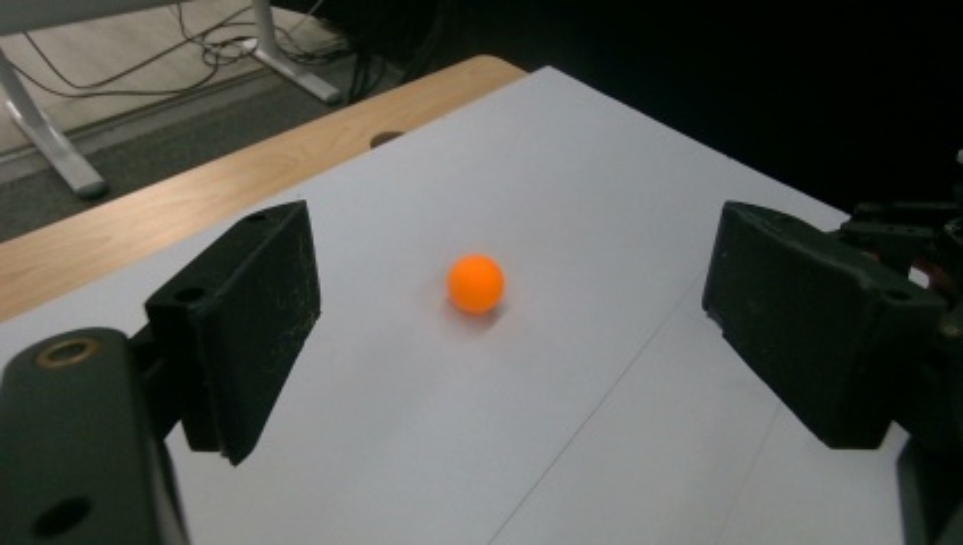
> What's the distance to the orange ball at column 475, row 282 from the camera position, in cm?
That's 33.1 cm.
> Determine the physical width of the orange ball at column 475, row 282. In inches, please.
Around 1.5 in across.
